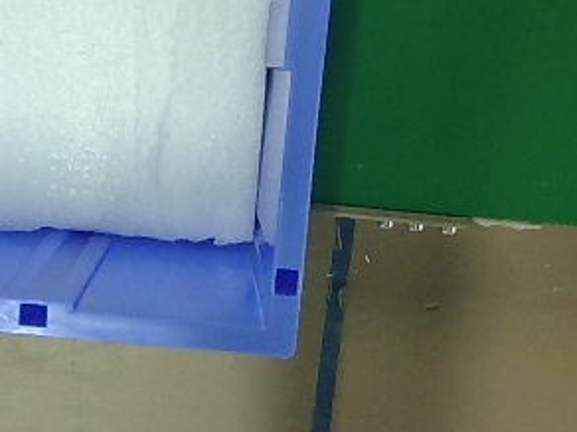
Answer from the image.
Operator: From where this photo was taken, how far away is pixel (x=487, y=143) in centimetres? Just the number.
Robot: 41.1
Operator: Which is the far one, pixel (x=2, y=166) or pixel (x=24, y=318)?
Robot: pixel (x=2, y=166)
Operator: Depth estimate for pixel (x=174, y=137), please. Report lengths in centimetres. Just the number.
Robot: 43.8
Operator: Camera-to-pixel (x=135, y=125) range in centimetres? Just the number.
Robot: 43.6
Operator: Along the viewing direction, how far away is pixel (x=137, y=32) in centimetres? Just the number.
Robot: 42.8
